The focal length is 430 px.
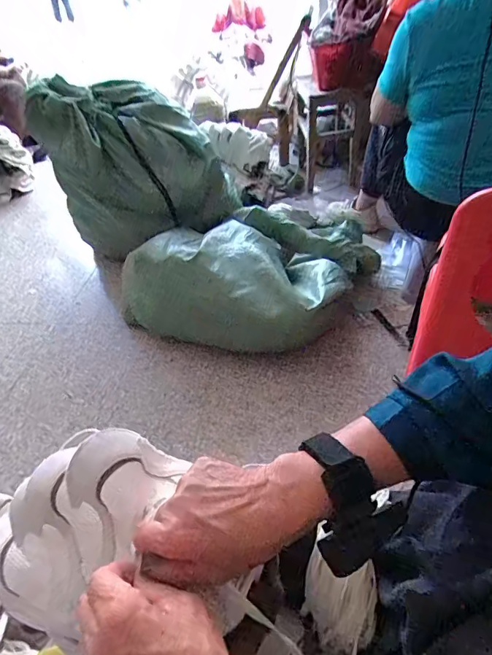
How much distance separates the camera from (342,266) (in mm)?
1247

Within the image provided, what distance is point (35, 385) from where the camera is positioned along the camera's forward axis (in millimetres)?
1258

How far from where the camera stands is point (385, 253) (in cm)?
148.4

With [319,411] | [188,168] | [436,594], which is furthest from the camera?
[188,168]

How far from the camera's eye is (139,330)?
1335mm

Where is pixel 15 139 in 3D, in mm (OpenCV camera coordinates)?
(-1175, -959, 2218)

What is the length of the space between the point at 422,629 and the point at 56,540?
31.4cm

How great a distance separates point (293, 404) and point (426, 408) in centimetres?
76.0

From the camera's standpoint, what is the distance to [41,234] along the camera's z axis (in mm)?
1902

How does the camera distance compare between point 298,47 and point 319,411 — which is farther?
point 298,47

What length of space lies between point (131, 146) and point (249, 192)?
53.7 cm

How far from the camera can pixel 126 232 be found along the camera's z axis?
1.431 metres

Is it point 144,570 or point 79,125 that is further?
point 79,125

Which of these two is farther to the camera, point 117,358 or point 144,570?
point 117,358

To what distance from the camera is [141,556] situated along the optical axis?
0.334 meters

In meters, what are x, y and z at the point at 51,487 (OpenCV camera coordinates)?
(-0.177, 0.146, 0.395)

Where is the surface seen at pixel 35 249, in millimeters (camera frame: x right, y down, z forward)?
(-872, -325, 1801)

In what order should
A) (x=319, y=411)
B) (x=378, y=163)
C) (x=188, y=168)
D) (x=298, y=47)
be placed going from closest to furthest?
1. (x=319, y=411)
2. (x=378, y=163)
3. (x=188, y=168)
4. (x=298, y=47)

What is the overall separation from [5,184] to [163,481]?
2310 mm

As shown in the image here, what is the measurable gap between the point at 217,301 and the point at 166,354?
23.2cm

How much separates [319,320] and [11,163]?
1909mm

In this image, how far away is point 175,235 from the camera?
4.100ft

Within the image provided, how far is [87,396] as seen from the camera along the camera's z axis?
1.204m
